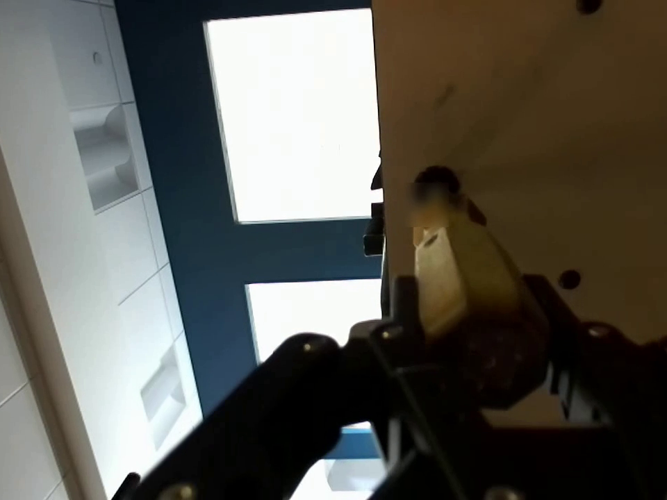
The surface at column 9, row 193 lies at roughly 2.474m from the camera.
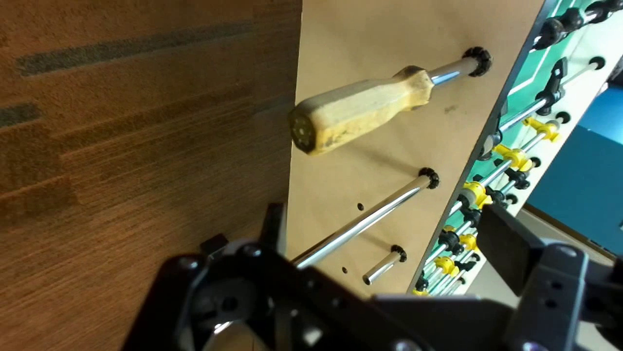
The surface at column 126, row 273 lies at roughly 1.348m from the camera.
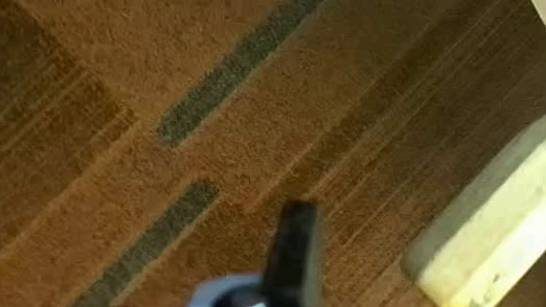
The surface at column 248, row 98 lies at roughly 1.154m from the camera.
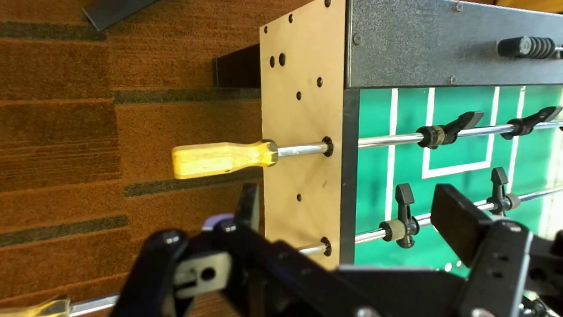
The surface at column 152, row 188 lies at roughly 1.169m from the camera.
